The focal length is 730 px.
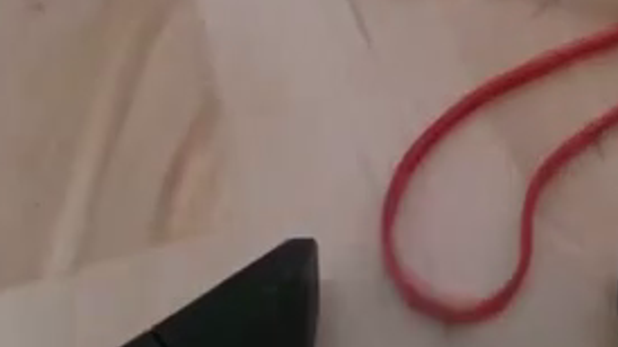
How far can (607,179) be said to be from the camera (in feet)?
0.378

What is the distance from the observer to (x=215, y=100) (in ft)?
0.442

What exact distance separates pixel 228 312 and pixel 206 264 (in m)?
0.036

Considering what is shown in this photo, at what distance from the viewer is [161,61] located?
14.1 centimetres

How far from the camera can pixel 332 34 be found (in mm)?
139

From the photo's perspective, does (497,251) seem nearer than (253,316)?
No

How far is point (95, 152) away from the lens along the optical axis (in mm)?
133

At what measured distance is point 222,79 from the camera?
137 mm

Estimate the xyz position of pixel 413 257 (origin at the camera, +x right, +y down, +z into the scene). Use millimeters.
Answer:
(17, 13, 114)

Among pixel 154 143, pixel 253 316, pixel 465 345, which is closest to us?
pixel 253 316

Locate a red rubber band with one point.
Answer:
(504, 84)

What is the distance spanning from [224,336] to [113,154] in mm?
64

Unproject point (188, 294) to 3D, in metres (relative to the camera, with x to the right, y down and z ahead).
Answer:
(-0.018, 0.019, 0.117)

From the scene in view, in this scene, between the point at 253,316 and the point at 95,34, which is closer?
the point at 253,316

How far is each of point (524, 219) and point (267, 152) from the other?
45 millimetres

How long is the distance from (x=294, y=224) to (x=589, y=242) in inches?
1.86

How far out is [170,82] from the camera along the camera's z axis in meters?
0.138

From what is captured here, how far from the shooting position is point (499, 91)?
12.6cm
